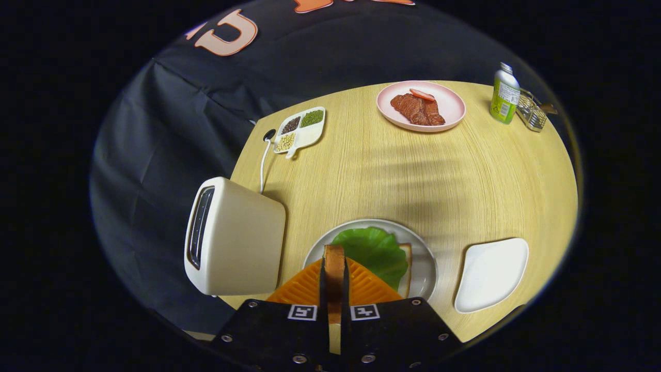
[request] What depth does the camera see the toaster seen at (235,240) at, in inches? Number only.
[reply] 8.5
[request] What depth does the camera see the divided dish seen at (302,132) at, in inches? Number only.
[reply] 16.4
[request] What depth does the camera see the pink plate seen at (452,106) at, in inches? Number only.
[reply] 10.7
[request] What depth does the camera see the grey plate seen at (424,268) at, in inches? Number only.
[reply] 7.6
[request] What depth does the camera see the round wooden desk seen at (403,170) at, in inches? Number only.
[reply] 11.0
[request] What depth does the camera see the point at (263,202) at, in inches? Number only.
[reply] 11.0
